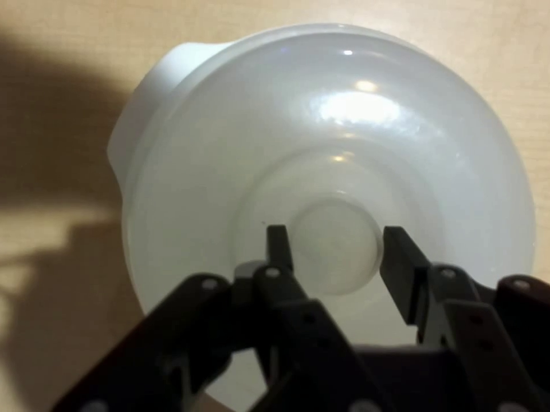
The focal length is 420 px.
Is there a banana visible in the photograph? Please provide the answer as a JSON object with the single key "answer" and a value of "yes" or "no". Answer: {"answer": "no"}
I'd like the distance from the camera to the lid at <260, 131>. Answer in centimetres. Answer: The lid at <260, 131> sits about 17.7cm away.
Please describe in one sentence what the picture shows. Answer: A black gripper is positioned above a round white container with a translucent top, which rests on a light wood-coloured surface with shadows at the left.
Is point <119, 235> nearer the camera than point <374, 178>, or is it the reverse? Answer: Point <374, 178> is the nearer one.
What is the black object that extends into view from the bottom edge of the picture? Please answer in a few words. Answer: A two-fingered gripper
Who's farther from the camera here, point <246, 212> or point <462, 68>? Answer: Point <462, 68> is further.
Which sits closer to the camera, point <18, 115> or point <234, 141>, in this frame? Answer: Looks like point <234, 141>.
